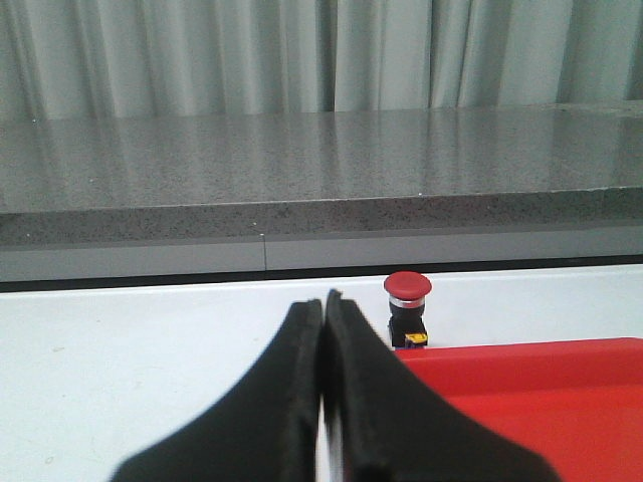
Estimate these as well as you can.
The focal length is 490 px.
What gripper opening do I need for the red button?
That'd be about 1.5 inches.
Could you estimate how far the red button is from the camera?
It's 15.7 inches away.
